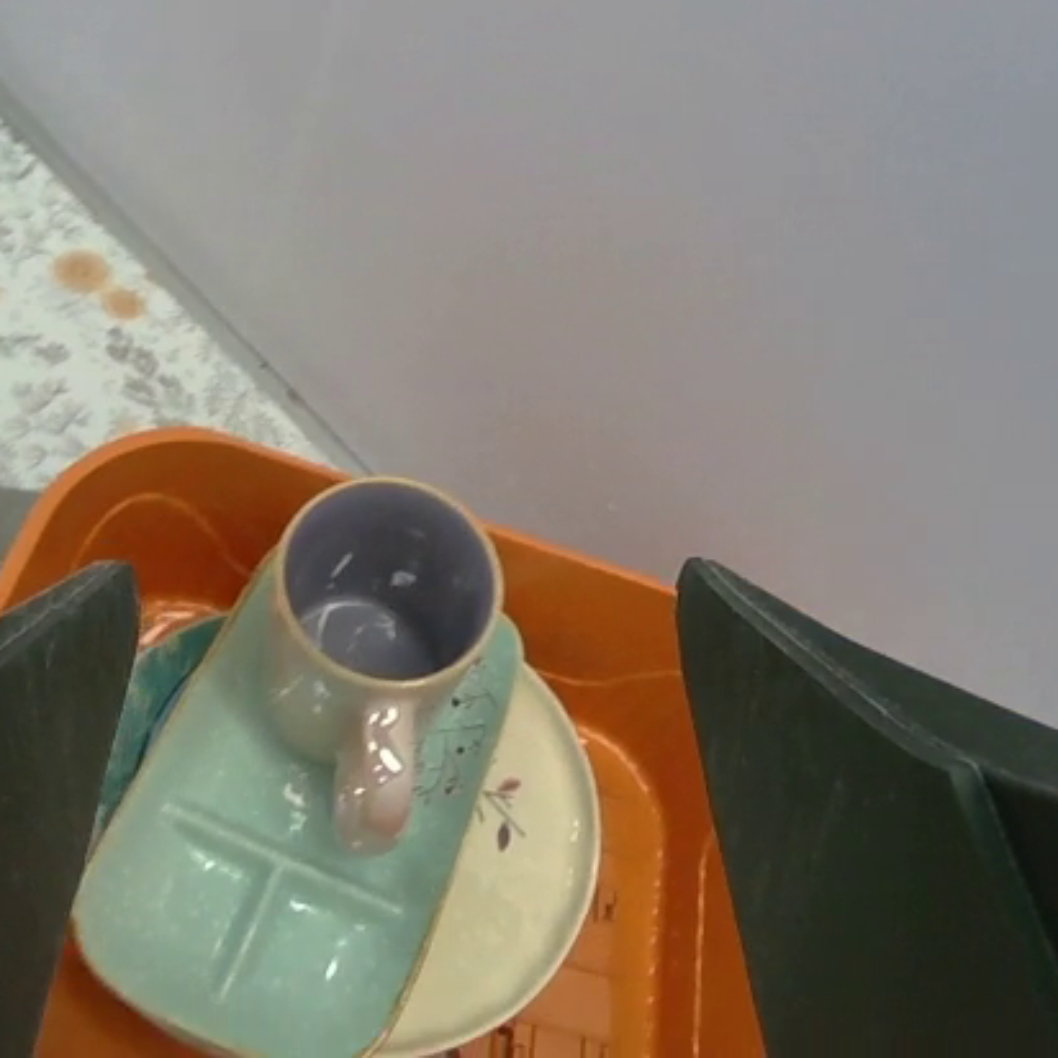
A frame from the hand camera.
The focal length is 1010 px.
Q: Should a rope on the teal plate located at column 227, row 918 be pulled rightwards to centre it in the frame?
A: yes
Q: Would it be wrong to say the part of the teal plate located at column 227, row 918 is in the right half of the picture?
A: yes
